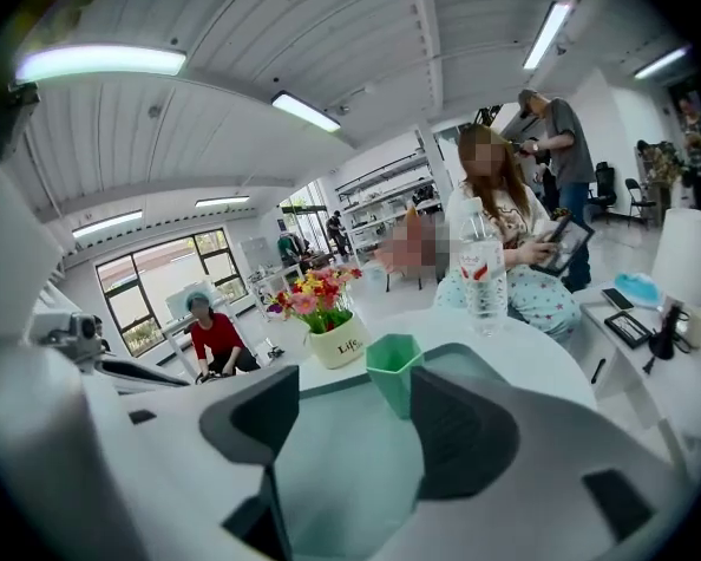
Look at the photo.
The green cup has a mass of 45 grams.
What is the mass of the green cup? The green cup has a mass of 45 grams.
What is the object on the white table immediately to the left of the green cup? It is a pale pot of colourful flowers.
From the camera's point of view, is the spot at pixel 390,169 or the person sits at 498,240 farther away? spot at pixel 390,169
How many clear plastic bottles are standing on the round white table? There is one clear plastic bottle on the table.
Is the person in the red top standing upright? No, they are not.
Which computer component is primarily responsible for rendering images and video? The graphics processing unit (GPU).
